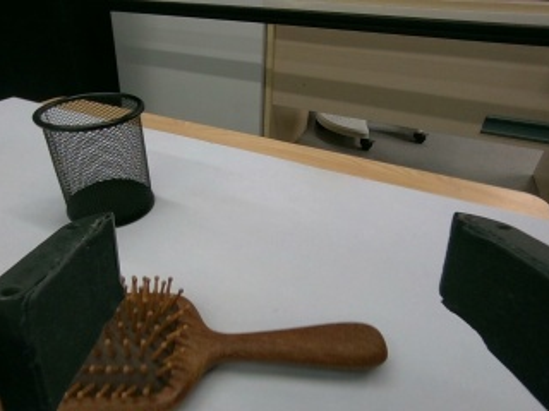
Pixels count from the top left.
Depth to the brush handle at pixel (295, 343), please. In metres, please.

Around 0.221 m.

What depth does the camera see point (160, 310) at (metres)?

Close to 0.223 m.

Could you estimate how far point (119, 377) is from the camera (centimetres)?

Depth: 19.0 cm.

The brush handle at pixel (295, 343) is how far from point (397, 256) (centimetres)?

About 13.8 cm, straight-line.

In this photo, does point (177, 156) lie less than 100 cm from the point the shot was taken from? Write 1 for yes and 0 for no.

1

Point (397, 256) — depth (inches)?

It's about 12.5 in away.

